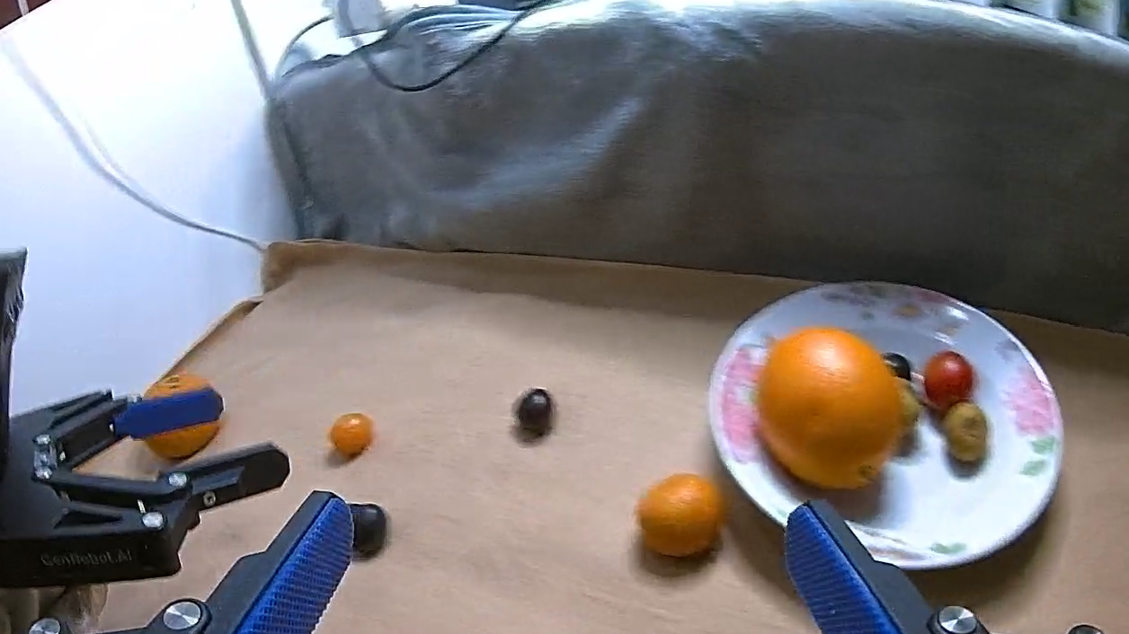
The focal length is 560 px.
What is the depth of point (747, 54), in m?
0.249
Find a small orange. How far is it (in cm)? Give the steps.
Pixel: (683, 511)
Edges: (640, 529), (723, 501)
Apparent span = √((723 - 640)² + (529 - 501)²) = 88 px
True span ≈ 3.6 cm
Depth = focal length × true span / apparent span = 560 × 3.6 / 88 = 22.9 cm
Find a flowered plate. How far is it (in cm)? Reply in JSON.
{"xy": [932, 511], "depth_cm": 19.7}
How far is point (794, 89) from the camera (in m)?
0.249
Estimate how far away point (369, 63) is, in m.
0.390
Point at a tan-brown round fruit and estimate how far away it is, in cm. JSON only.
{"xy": [967, 430], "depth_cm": 20.6}
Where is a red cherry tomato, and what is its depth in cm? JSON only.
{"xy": [947, 369], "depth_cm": 22.6}
